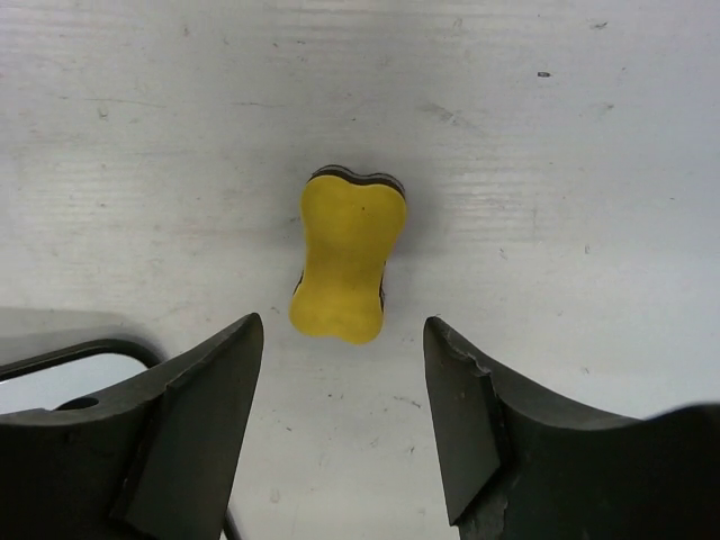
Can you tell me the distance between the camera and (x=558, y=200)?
0.179m

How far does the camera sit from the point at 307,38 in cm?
15.5

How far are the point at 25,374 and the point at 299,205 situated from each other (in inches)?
7.18

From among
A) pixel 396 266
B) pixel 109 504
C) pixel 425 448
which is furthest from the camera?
pixel 425 448

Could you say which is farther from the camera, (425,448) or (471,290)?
(425,448)

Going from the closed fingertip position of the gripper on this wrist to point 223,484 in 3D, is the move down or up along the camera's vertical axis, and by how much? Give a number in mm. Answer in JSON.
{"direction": "down", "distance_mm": 37}

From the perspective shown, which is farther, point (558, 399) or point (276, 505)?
point (276, 505)

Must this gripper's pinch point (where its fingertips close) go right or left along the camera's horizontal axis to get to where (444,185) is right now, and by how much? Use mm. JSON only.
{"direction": "right", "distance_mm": 40}

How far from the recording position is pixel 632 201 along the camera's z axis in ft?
0.581

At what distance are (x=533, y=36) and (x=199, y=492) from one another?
171mm

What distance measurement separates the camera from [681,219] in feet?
0.589

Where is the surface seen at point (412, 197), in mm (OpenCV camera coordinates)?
(21, -33, 181)

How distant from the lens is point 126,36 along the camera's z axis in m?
0.158

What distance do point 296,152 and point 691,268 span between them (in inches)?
6.94

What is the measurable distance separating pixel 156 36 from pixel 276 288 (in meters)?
0.109

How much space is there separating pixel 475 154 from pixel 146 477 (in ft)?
0.496

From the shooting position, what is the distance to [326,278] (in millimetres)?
179

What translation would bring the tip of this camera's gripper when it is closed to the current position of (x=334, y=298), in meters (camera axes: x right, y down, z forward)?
(-0.004, -0.007, 0.034)

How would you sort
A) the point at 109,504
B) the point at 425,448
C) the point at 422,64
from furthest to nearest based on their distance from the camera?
the point at 425,448
the point at 422,64
the point at 109,504

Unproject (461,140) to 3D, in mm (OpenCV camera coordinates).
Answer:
(39, -53, 169)

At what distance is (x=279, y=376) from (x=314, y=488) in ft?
0.301

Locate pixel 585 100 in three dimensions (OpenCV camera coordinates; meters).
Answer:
(0.083, -0.065, 0.160)

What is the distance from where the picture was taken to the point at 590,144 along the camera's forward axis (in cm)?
16.8

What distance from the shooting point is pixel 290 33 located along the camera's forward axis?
0.508 feet

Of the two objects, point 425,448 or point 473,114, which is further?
point 425,448

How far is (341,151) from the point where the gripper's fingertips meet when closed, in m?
0.070

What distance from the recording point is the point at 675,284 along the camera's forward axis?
194 mm
